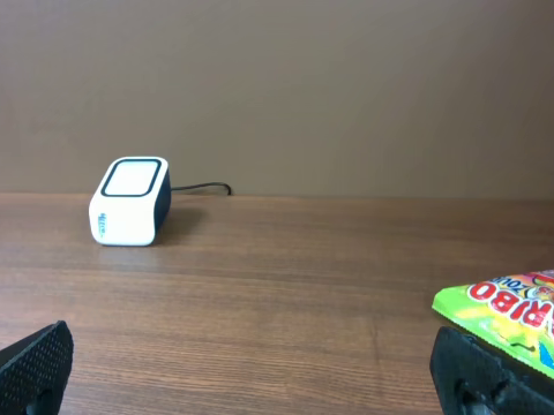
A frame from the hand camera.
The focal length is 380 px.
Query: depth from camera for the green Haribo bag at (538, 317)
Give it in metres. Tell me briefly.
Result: In this image, the depth of the green Haribo bag at (538, 317) is roughly 0.319 metres.
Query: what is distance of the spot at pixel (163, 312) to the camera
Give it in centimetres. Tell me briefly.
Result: In this image, the depth of the spot at pixel (163, 312) is roughly 37.5 centimetres.
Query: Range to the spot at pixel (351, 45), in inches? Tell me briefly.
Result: From where the picture was taken, the spot at pixel (351, 45) is about 21.0 inches away.
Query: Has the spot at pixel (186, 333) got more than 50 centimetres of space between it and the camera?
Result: Nope
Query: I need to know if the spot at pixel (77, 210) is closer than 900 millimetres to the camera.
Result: Yep
